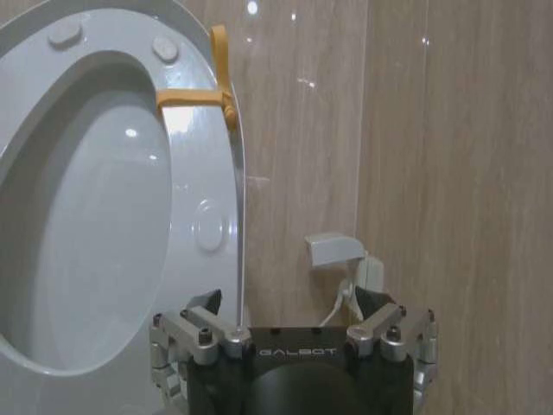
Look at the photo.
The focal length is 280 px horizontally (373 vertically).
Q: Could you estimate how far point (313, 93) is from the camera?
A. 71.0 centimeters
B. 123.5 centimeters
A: A
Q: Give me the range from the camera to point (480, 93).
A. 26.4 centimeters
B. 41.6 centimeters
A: B
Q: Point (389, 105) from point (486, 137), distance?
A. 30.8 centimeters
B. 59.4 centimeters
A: A
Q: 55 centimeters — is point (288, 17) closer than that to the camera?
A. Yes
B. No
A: B
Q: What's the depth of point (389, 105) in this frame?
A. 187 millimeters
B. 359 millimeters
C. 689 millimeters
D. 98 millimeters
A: C
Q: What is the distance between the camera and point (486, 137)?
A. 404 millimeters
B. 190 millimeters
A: A
